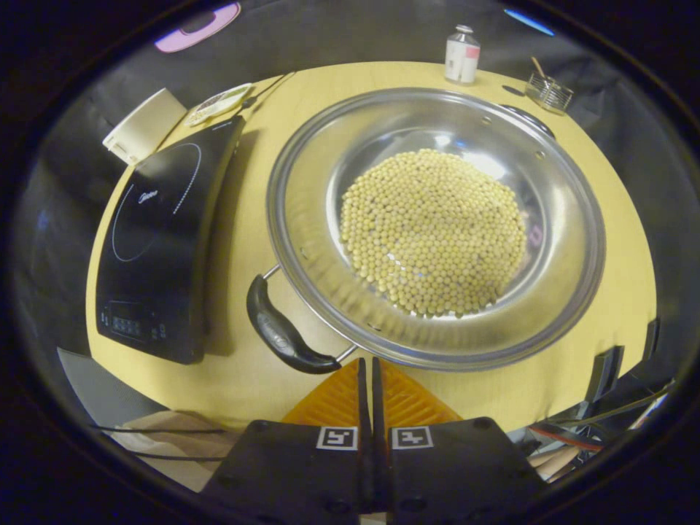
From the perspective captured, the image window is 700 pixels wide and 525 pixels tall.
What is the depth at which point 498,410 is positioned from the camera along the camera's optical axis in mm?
158

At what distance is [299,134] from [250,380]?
28.7 centimetres

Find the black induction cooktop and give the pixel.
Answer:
[160, 240]

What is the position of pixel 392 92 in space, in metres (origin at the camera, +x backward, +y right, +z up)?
(-0.187, 0.042, 0.212)

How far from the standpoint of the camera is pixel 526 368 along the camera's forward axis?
16.5 centimetres

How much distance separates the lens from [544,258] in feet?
0.557

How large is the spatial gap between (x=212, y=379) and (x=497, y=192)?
1.336ft

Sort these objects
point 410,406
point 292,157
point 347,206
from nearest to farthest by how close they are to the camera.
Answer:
point 410,406 < point 292,157 < point 347,206

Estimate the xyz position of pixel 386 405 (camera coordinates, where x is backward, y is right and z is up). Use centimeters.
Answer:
(-8.6, 1.5, -7.3)

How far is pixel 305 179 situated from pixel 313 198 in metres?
0.022

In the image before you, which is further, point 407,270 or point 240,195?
point 240,195

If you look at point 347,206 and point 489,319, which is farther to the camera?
point 347,206

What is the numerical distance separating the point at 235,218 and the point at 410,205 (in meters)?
0.202

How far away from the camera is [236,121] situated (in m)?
0.245

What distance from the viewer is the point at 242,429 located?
193mm

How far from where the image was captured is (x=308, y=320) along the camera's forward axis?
216mm

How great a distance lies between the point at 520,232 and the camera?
7.43 inches

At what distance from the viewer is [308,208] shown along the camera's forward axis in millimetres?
202
